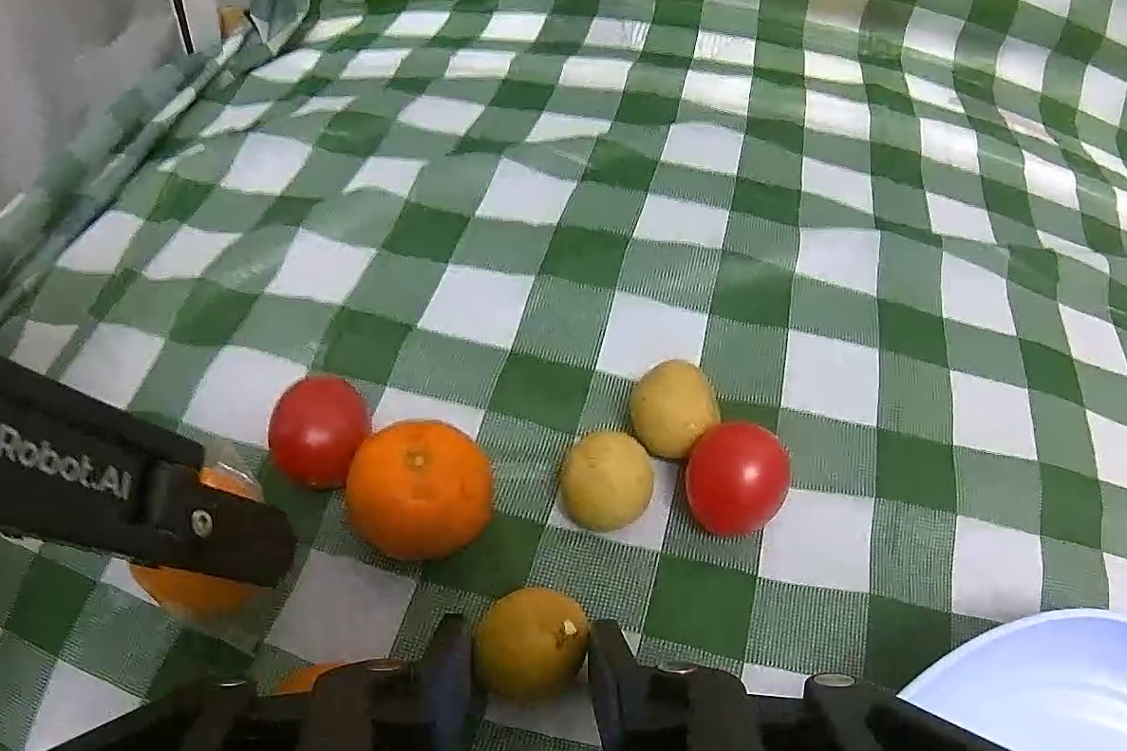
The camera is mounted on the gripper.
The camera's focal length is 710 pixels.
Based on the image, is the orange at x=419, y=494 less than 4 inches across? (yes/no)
yes
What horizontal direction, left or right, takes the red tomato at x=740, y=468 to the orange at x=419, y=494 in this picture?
left
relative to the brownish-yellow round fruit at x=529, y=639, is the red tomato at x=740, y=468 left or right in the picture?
right
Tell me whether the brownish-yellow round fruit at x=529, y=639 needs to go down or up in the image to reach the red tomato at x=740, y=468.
up
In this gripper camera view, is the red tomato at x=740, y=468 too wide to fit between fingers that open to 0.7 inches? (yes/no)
yes
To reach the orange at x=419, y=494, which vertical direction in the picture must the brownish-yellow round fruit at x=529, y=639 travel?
up
